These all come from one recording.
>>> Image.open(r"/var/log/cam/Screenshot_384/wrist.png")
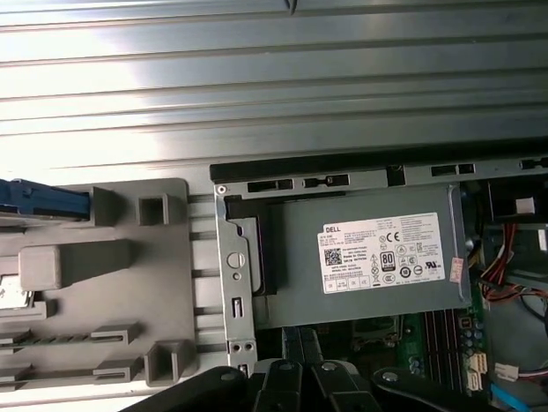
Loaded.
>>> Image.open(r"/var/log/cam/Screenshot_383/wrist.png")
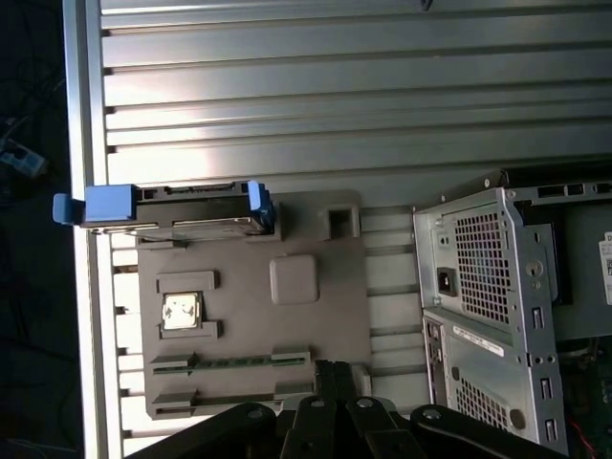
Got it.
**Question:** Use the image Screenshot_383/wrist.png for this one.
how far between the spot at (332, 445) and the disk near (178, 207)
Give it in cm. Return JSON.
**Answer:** {"result_cm": 16.6}

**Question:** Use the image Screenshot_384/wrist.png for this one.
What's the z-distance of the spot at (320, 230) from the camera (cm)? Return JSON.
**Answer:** {"result_cm": 21.6}

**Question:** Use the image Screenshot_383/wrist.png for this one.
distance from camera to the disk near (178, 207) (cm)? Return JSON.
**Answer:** {"result_cm": 21.8}

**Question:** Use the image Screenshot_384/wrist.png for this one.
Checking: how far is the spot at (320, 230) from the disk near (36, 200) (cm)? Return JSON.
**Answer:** {"result_cm": 20.5}

